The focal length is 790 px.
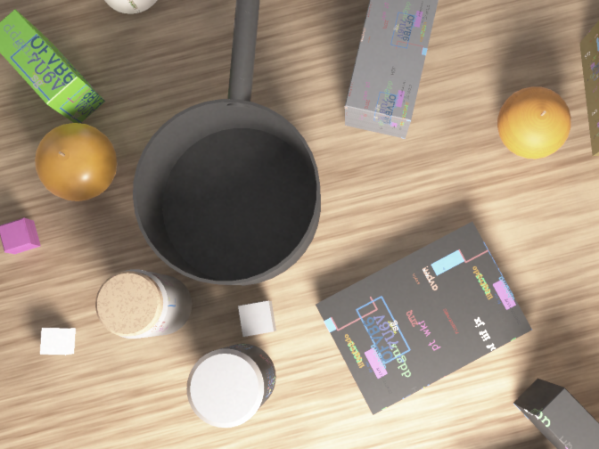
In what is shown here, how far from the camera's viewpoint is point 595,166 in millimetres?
791

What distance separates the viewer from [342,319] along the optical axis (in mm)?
765

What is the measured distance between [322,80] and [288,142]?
0.252ft

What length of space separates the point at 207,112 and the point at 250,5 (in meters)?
0.107

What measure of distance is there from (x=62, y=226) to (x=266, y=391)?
0.284 m

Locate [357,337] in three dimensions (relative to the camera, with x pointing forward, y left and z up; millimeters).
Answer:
(763, -57, -109)

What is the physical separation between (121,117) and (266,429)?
353 mm

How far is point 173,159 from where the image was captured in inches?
31.51

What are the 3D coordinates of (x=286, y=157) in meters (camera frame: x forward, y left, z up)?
(0.808, 0.013, 0.069)

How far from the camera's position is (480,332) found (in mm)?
756

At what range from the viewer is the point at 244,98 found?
72.5 cm

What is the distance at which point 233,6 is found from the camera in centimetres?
83.3

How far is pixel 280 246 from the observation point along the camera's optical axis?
2.617 ft

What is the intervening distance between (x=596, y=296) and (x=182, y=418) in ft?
1.416

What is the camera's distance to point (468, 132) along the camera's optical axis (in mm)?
803

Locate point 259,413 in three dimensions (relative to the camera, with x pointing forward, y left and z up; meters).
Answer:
(0.784, 0.039, -0.188)

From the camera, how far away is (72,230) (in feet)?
2.680
